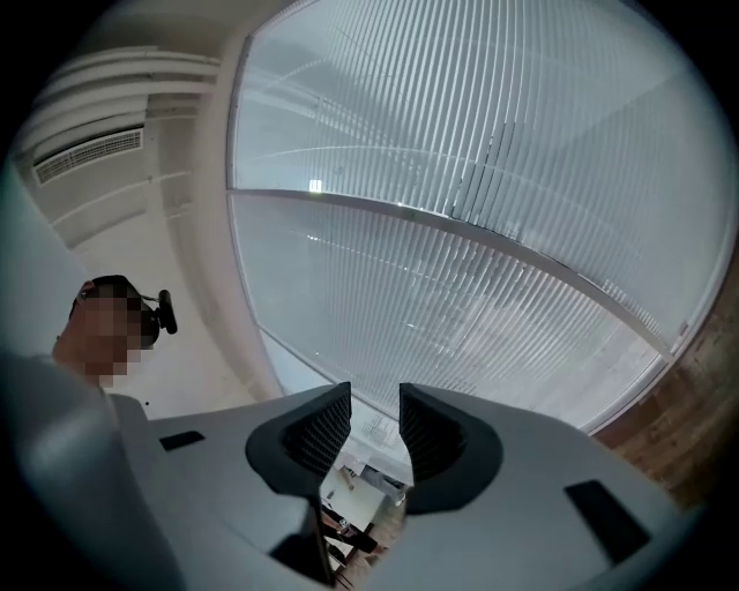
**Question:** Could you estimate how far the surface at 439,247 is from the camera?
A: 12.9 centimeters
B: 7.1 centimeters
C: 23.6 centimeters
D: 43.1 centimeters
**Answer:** D

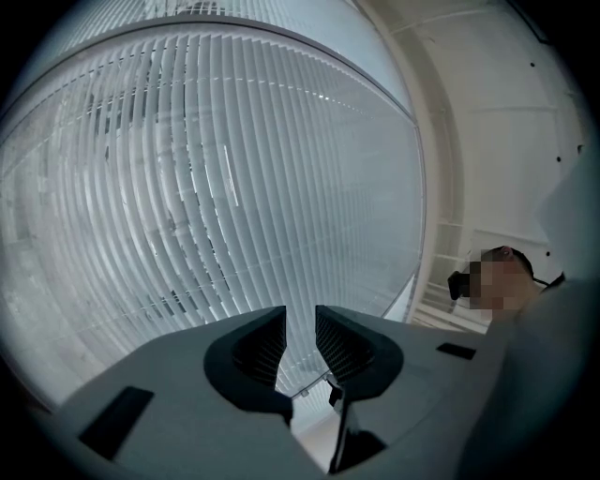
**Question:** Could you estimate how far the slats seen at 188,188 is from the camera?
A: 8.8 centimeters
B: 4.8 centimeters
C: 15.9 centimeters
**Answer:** C

